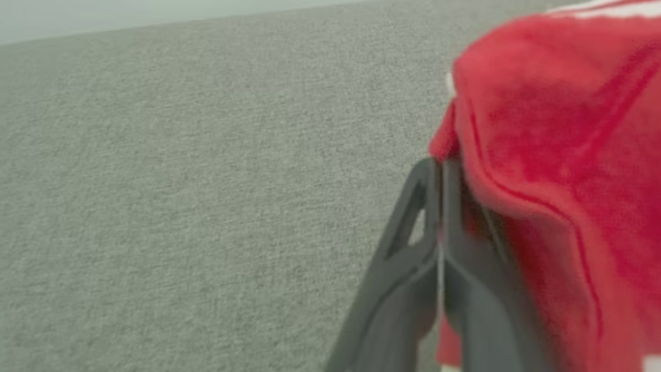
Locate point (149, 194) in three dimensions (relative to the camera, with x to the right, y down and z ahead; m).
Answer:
(-0.065, 0.003, 0.213)

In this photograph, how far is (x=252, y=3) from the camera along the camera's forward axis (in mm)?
480

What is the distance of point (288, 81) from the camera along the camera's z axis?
0.844ft

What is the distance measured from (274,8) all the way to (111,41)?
7.23 inches

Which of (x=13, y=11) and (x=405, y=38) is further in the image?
(x=13, y=11)

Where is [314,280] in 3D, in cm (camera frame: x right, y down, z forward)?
(-0.4, 2.9, 17.1)

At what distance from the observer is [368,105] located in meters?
0.23

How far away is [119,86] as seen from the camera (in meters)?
0.28

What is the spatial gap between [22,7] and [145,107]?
292 millimetres

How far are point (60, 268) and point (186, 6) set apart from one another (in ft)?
1.12

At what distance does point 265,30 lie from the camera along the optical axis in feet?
1.03

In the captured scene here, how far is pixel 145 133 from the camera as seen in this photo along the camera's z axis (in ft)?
0.80

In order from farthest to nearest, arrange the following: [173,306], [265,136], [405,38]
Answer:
[405,38]
[265,136]
[173,306]

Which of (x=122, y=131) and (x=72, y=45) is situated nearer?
(x=122, y=131)

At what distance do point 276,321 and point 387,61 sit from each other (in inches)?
5.69

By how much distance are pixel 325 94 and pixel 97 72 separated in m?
0.13

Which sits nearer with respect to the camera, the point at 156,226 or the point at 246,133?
the point at 156,226

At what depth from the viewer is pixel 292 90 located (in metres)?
0.25

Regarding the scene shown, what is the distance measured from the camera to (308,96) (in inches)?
9.64

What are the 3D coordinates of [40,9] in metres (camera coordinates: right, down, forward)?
(-0.233, -0.145, 0.476)

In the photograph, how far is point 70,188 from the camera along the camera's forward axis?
0.22 m

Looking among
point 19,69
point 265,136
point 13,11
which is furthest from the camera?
point 13,11

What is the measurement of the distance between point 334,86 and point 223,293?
113mm
